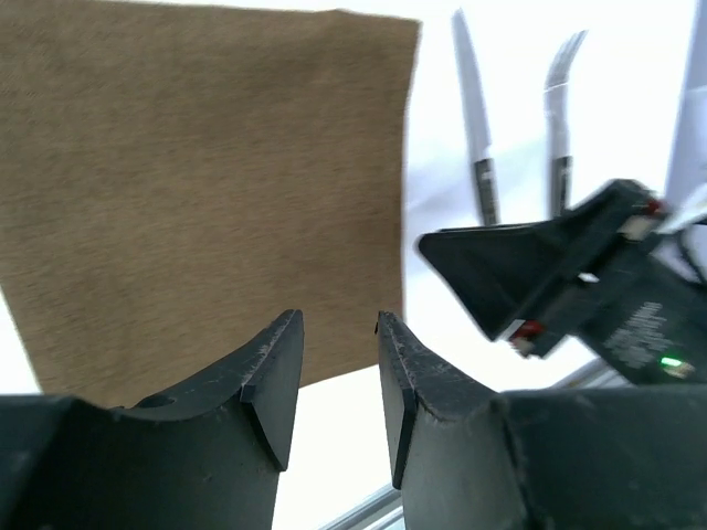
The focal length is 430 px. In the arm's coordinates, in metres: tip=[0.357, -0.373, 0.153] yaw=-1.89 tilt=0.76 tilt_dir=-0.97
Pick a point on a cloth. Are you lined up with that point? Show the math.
Cloth: pixel (202, 157)
Going straight down, the gripper lands at: (235, 238)
Gap right in the image ~ -0.014 m
Gap up in the image ~ 0.048 m
Image right, in the arm's axes = (cos(yaw), sin(yaw)) = (cos(-1.89), sin(-1.89)) = (-0.314, -0.949)
Image up, in the arm's axes = (-sin(yaw), cos(yaw)) = (0.949, -0.314)
Move = gap right * image right + gap up * image up = -0.014 * (-0.314, -0.949) + 0.048 * (0.949, -0.314) = (0.050, -0.002) m
Goal = tip + move = (0.357, -0.373) + (0.050, -0.002) = (0.407, -0.375) m
Length of the move = sqrt(0.050**2 + (-0.002)**2) = 0.050 m
Lined up (within 0.02 m)? 0.050 >= 0.02, so no
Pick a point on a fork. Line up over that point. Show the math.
Fork: pixel (558, 74)
Going straight down, the gripper lands at: (235, 238)
Gap right in the image ~ 0.272 m
Gap up in the image ~ 0.106 m
Image right, in the arm's axes = (cos(yaw), sin(yaw)) = (cos(-1.89), sin(-1.89)) = (-0.314, -0.949)
Image up, in the arm's axes = (-sin(yaw), cos(yaw)) = (0.949, -0.314)
Move = gap right * image right + gap up * image up = 0.272 * (-0.314, -0.949) + 0.106 * (0.949, -0.314) = (0.015, -0.291) m
Goal = tip + move = (0.357, -0.373) + (0.015, -0.291) = (0.372, -0.664) m
Length of the move = sqrt(0.015**2 + (-0.291)**2) = 0.291 m
Lined up before moving (within 0.02 m)? 0.291 >= 0.02, so no
